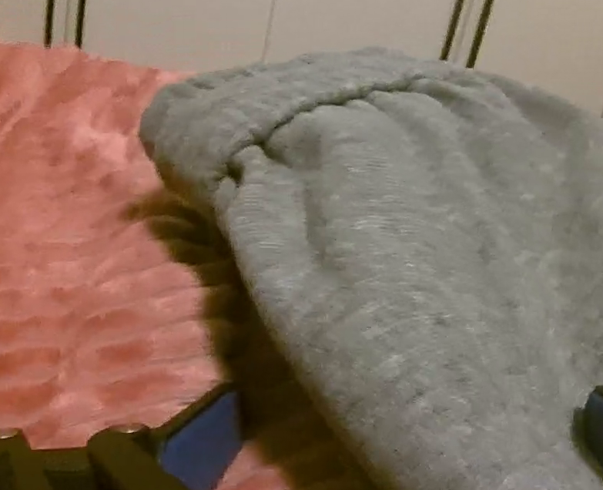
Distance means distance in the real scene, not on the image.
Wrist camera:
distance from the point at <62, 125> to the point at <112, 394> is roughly 0.177 m
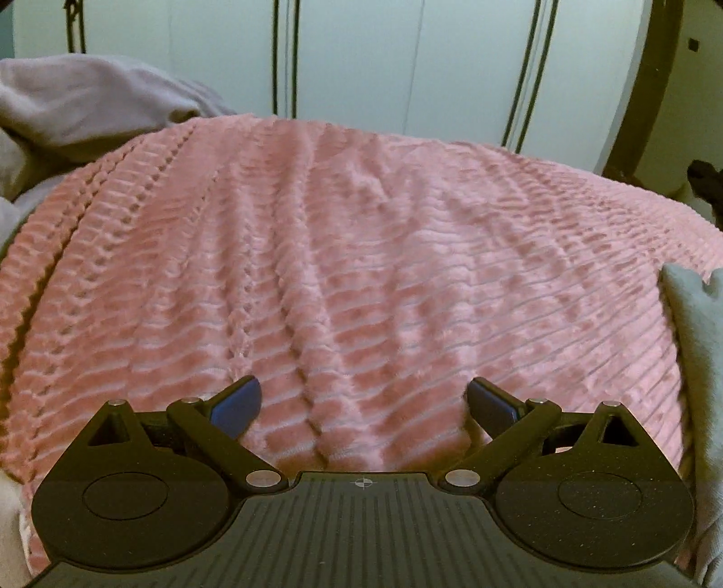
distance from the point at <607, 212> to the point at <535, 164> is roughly 0.106 m
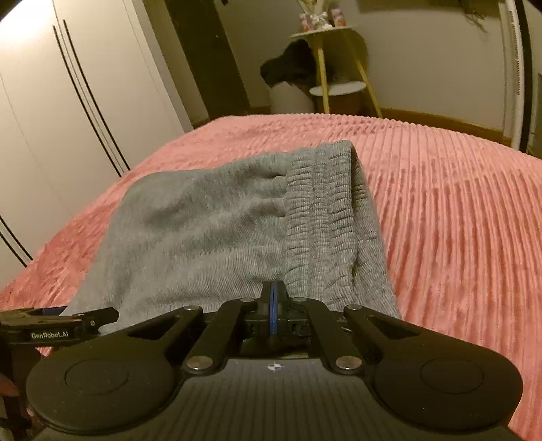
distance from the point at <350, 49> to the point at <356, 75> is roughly 0.226 m
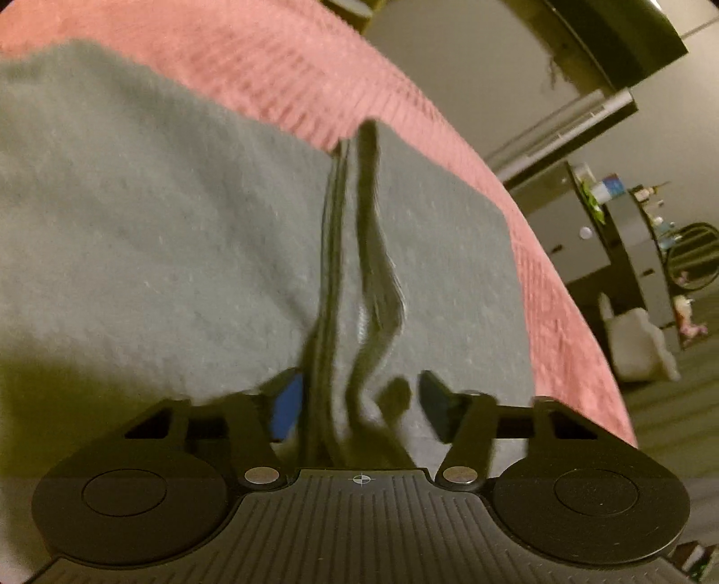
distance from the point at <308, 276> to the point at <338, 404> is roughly 0.056 m
